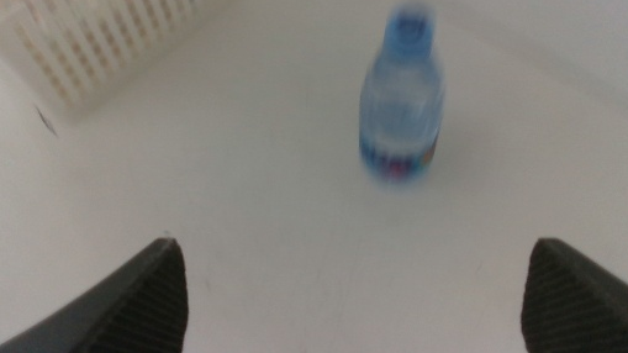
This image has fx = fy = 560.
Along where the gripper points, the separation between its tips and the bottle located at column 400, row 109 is 28 cm.
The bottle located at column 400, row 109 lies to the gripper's right.
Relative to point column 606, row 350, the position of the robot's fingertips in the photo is higher.
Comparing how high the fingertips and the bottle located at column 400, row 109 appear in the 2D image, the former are lower.
